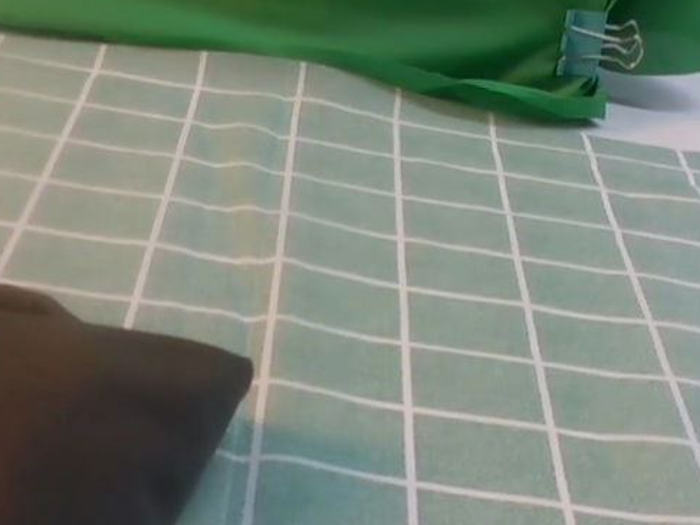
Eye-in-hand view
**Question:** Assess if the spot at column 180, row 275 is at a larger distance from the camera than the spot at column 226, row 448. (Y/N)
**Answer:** Y.

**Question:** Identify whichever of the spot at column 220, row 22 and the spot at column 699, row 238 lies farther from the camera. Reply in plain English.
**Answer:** The more distant is the spot at column 220, row 22.

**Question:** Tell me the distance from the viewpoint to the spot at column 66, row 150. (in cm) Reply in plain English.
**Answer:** 55.7 cm.

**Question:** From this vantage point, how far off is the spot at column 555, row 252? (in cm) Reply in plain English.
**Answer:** Around 54.8 cm.

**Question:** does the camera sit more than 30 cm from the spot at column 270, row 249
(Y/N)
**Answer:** Y.

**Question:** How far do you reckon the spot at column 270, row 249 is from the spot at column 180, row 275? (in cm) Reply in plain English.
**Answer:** Close to 4.4 cm.

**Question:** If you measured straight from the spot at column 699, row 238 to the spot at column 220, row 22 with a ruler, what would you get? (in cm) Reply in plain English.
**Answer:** Estimated: 27.0 cm.

